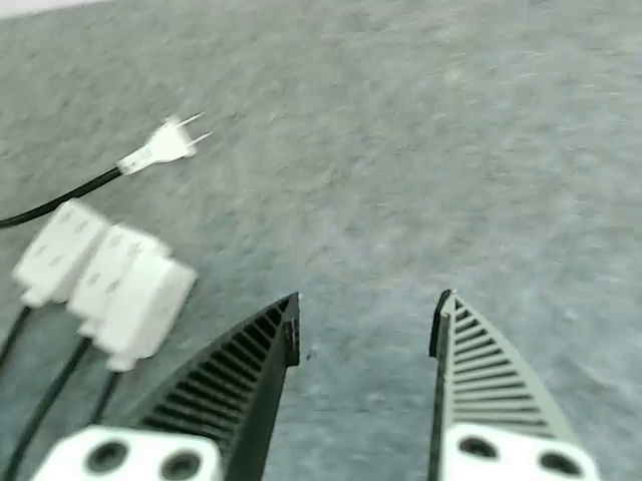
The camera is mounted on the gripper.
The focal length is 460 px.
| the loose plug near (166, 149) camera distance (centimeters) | 25.9 |
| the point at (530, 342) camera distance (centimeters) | 21.0 |
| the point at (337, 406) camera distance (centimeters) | 20.9 |
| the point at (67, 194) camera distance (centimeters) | 26.8 |
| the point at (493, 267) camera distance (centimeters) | 22.5 |
